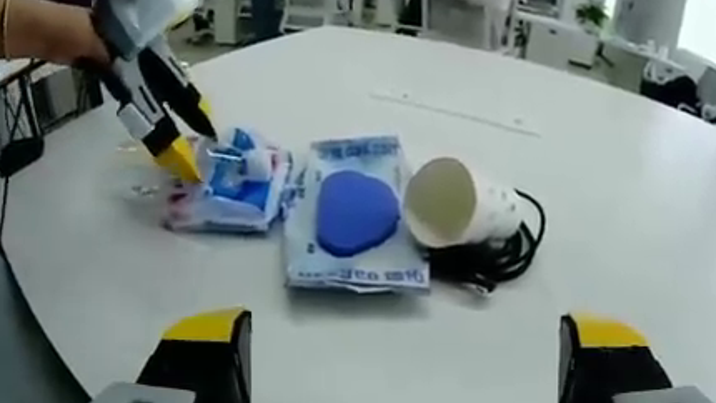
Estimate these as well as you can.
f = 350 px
The estimated width of the paper cup at <453, 207> is 6 centimetres.
From one end to the other, the paper cup at <453, 207> is roughly 10 centimetres.
Judging by eye, the paper cup at <453, 207> is 25 centimetres from the camera.
